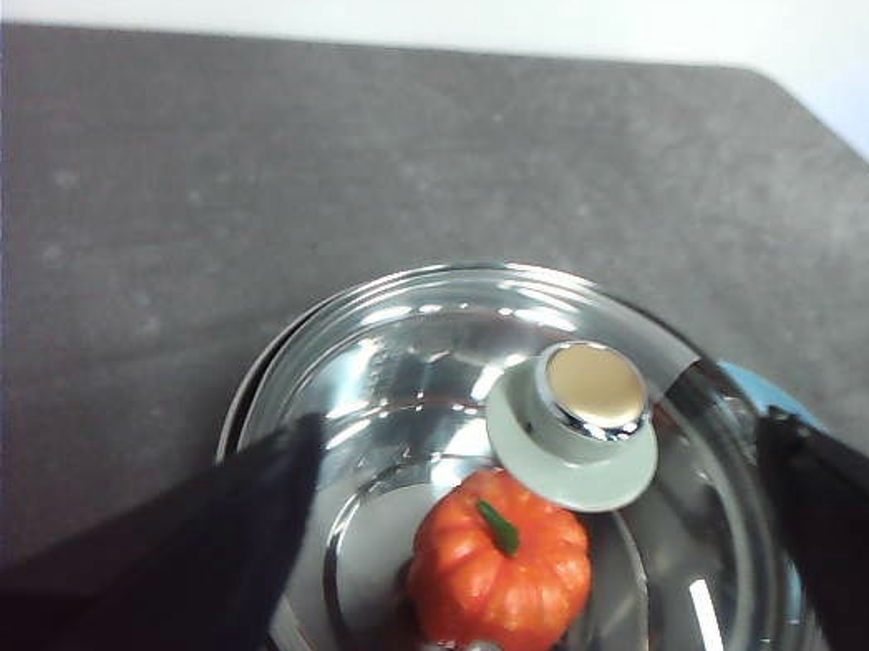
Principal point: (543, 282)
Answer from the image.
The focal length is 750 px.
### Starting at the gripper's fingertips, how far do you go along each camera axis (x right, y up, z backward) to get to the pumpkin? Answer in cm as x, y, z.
(-1.8, -9.4, -18.4)

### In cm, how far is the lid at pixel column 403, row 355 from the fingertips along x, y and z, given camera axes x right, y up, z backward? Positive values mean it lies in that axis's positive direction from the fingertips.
(-7.0, -1.0, -24.6)

